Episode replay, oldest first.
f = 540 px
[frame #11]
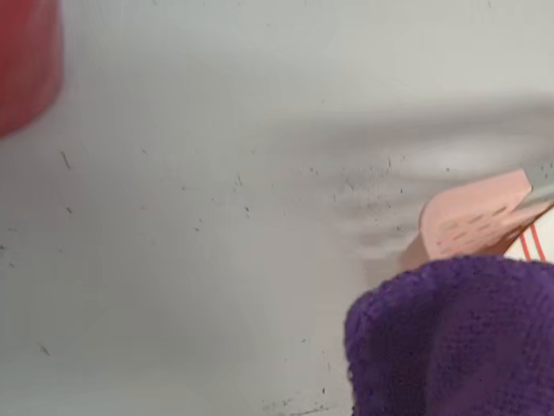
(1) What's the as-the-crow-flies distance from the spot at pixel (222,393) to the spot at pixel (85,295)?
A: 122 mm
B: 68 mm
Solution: B
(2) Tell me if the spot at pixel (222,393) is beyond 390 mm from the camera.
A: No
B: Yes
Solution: A
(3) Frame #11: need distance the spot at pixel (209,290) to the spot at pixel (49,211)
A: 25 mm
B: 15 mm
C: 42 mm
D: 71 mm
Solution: D
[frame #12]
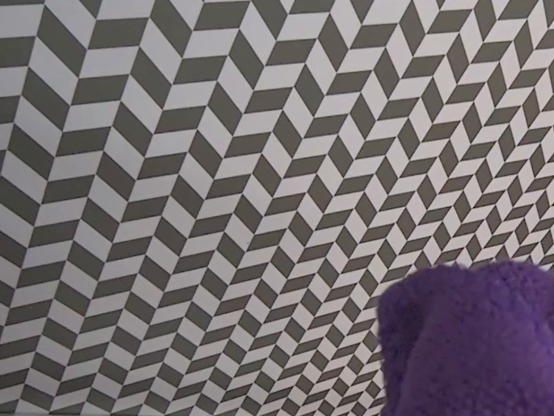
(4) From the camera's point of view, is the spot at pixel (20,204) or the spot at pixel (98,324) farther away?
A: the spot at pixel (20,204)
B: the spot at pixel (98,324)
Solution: B
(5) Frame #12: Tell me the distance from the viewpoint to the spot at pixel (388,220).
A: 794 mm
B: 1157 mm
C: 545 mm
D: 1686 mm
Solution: C
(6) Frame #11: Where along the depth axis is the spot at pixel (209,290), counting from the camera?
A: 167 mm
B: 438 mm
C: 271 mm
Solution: C
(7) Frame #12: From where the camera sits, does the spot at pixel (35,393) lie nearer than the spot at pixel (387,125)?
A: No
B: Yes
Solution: A
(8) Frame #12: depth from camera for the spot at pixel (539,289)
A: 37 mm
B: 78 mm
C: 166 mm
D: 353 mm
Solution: B
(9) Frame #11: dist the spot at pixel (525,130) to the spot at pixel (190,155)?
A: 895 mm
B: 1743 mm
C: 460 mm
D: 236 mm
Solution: D
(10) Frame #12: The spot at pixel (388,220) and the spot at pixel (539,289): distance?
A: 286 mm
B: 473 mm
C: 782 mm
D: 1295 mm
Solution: B
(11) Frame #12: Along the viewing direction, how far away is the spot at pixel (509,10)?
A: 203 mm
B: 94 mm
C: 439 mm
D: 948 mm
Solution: C
